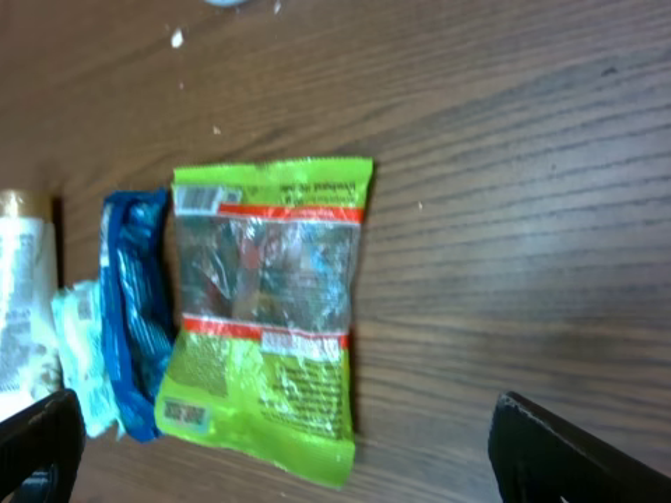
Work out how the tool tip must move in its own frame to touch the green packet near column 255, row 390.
left 18 mm / down 115 mm / forward 136 mm
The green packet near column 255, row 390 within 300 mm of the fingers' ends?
yes
